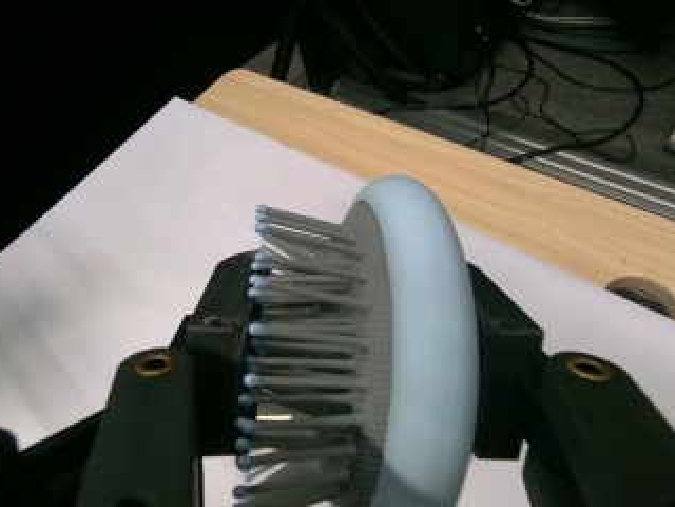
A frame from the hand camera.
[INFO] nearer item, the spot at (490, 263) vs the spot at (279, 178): the spot at (490, 263)
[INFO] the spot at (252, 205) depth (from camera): 46 cm
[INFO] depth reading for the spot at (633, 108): 131 cm
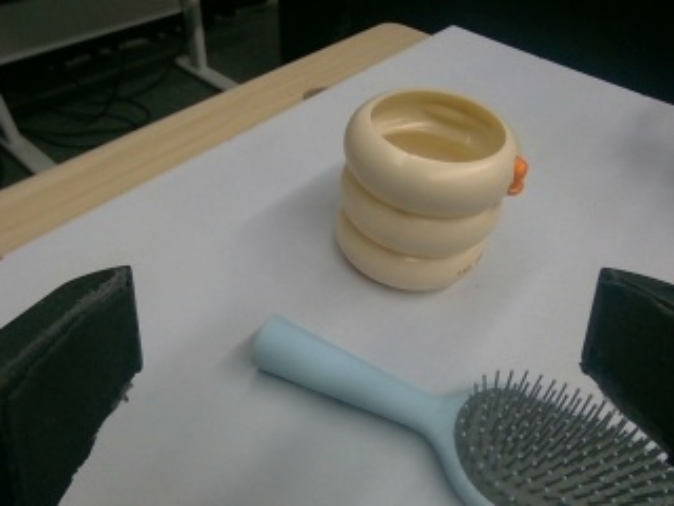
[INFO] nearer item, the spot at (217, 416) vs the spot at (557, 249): the spot at (217, 416)
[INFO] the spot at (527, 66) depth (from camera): 57 cm
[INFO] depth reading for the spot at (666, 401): 7 cm
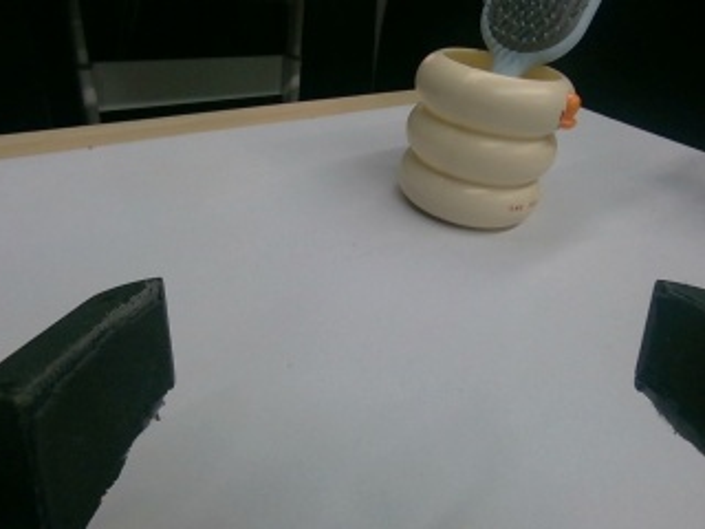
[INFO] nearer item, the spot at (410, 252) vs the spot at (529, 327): the spot at (529, 327)
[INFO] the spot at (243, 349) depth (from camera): 21 cm
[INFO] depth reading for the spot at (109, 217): 28 cm
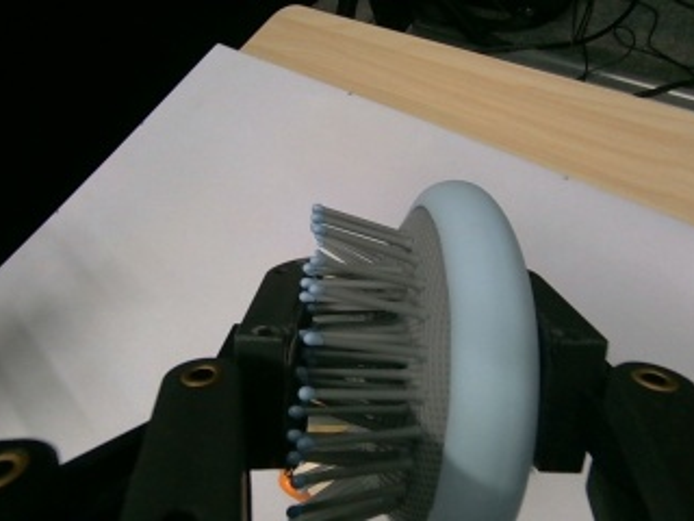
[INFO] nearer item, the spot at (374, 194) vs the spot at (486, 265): the spot at (486, 265)
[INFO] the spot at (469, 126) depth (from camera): 38 cm
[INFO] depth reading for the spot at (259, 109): 45 cm
